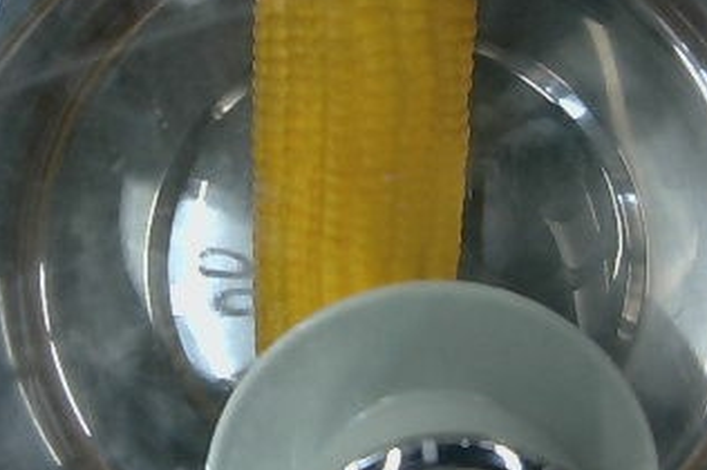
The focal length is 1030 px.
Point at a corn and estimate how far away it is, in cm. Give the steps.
Position in the image: (365, 14)
Opposite edges: (253, 124), (466, 124)
Apparent span = 466 − 253 = 213 px
Real span ≈ 4.8 cm
Depth = focal length × real span / apparent span = 1030 × 4.8 / 213 = 23.2 cm
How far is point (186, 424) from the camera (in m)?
0.281
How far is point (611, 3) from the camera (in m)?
0.259
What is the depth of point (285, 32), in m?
0.227
